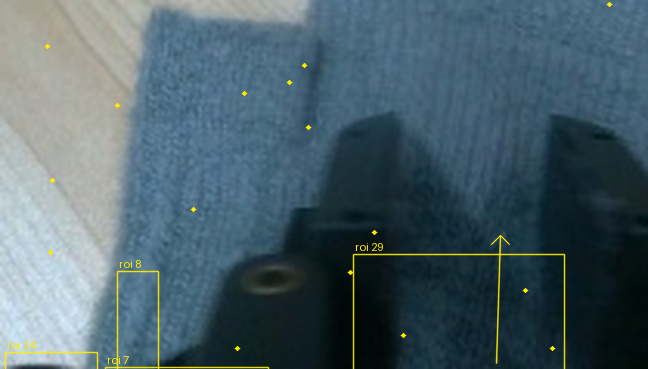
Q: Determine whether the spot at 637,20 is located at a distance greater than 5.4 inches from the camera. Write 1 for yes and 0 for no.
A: 0
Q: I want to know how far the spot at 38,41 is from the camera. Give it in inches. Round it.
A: 5
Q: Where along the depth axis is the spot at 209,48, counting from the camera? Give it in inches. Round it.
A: 4
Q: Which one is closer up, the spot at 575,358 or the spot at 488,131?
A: spot at 575,358
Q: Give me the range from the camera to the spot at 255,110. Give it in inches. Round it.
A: 4
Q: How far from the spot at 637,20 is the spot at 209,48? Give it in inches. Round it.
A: 3
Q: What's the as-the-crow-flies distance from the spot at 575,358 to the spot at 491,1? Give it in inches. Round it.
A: 2
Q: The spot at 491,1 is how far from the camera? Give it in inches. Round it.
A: 4
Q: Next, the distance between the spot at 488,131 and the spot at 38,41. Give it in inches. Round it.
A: 4
